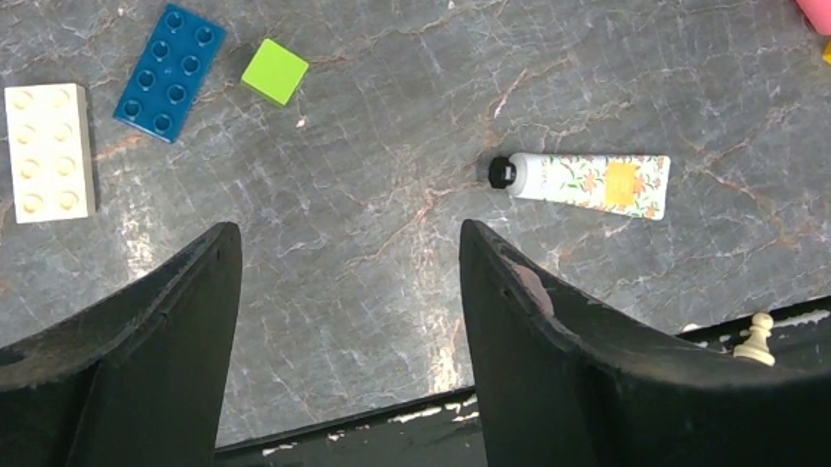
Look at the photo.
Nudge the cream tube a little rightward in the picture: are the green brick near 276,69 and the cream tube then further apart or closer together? further apart
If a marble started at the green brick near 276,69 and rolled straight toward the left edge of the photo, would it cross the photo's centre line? no
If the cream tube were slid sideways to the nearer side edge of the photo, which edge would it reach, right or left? right
